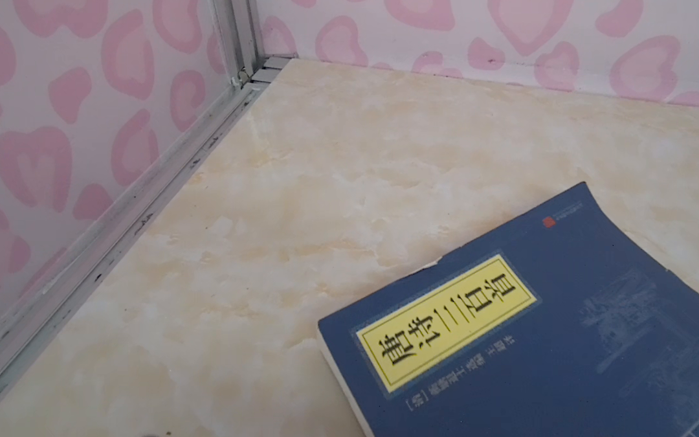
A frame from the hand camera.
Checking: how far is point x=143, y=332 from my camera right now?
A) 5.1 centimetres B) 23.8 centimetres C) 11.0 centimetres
B
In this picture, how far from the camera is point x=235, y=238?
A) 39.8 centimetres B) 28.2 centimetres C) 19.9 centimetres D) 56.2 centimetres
B
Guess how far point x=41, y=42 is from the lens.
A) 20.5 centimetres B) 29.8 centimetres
B
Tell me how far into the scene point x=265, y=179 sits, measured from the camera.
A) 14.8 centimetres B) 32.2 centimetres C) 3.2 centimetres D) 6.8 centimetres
B
